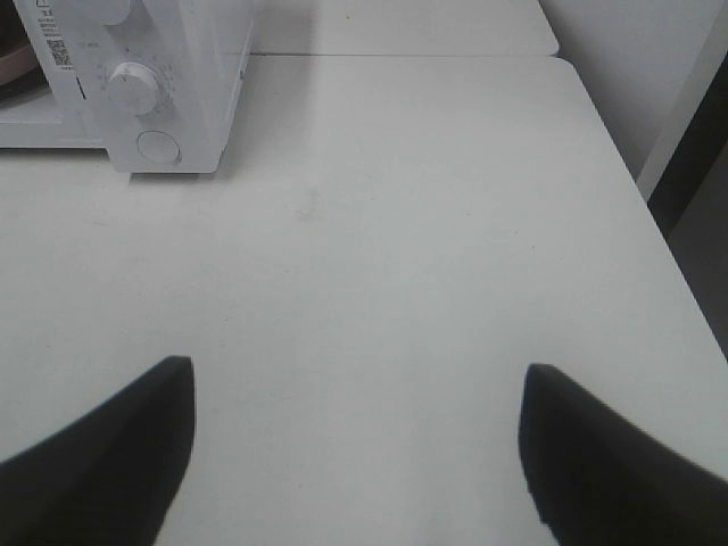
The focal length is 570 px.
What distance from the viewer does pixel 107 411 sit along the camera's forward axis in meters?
0.09

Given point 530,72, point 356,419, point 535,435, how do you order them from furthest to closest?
1. point 530,72
2. point 356,419
3. point 535,435

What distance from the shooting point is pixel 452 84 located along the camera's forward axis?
0.65 m

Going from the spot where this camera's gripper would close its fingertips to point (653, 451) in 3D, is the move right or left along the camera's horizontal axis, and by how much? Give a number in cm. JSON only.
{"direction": "right", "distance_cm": 4.4}

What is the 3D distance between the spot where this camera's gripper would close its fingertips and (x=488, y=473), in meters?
0.27

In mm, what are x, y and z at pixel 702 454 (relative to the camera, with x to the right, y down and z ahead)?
(214, 128, 364)

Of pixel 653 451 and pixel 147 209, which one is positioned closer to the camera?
pixel 653 451

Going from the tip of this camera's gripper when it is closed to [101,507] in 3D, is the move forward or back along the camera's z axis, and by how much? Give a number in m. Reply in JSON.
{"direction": "back", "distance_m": 0.044}

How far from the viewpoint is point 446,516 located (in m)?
0.34

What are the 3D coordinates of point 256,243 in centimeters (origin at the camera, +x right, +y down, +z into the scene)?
(-9.2, -0.7, 48.4)

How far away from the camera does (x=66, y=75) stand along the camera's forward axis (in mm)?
449

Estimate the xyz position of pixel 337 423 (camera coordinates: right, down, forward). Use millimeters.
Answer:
(-18, 113, 375)

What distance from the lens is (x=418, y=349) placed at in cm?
41.3

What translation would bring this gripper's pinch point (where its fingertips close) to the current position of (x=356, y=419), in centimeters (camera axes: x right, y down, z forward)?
(-0.5, 7.9, 25.7)

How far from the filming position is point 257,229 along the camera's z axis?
19.48 inches

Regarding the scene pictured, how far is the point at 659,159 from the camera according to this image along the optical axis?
0.62 m

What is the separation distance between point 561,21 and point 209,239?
0.59 m

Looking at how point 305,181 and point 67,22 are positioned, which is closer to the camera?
point 67,22

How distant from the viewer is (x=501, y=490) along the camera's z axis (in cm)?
34.7

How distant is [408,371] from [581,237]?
0.671 feet

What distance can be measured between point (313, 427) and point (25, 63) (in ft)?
1.43

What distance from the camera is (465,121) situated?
1.982 feet

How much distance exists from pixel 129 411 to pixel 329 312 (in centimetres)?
34.7

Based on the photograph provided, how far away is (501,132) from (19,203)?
463 millimetres

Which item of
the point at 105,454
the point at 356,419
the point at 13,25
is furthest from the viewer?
the point at 13,25

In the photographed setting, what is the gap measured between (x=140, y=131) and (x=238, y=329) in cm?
19.6
